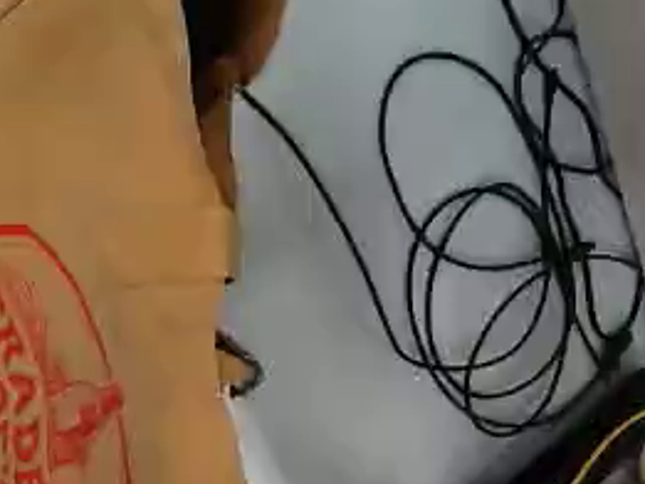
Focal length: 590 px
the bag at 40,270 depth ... 20.9 cm
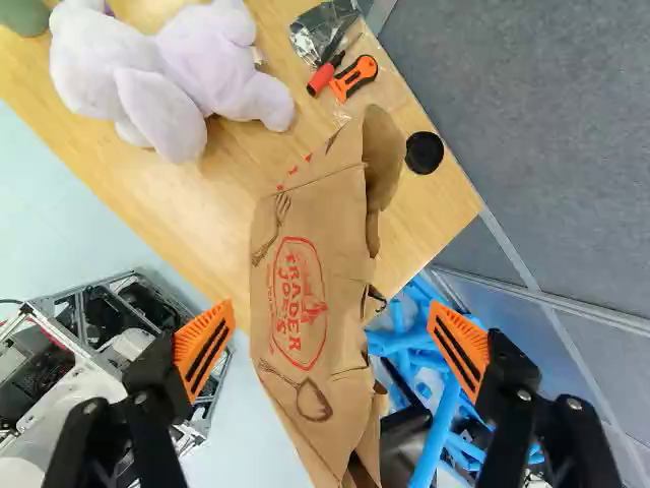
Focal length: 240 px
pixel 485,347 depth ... 12.7 cm
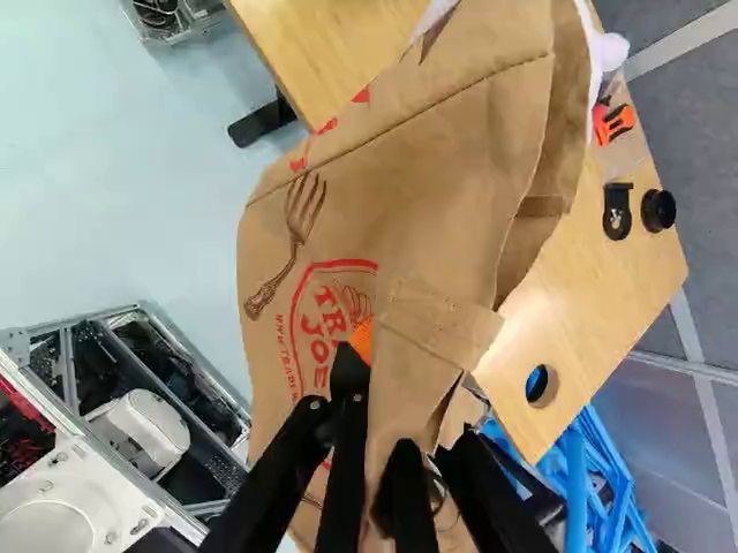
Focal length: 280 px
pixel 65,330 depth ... 48.6 cm
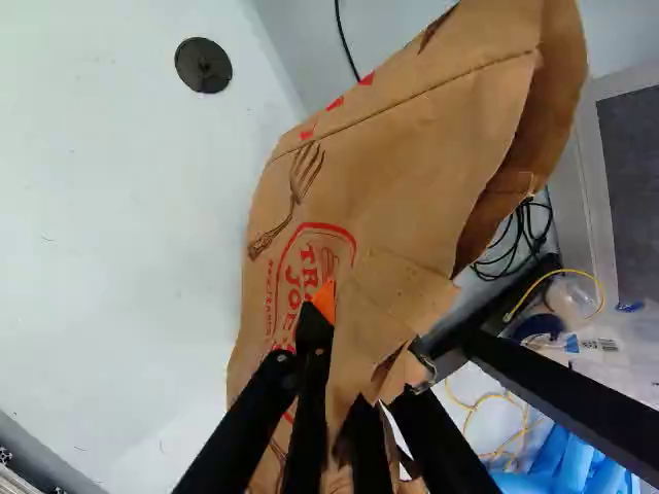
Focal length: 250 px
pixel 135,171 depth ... 33.3 cm
